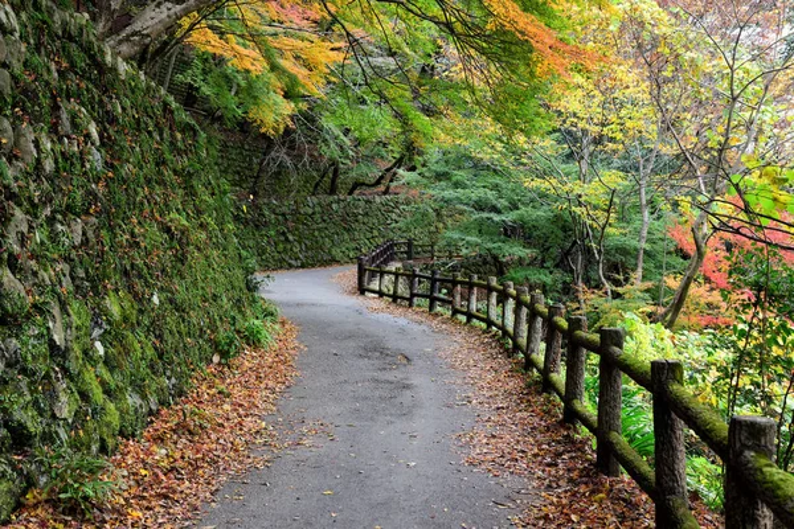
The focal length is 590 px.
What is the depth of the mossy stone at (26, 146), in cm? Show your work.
Endpoints: (22, 124), (28, 163)
Real span ~ 30.0 cm
Apparent span = sqrt((28 - 22)**2 + (163 - 124)**2) = 39 px
Depth = focal length * real span / apparent span = 590 * 30.0 / 39 = 453.8 cm
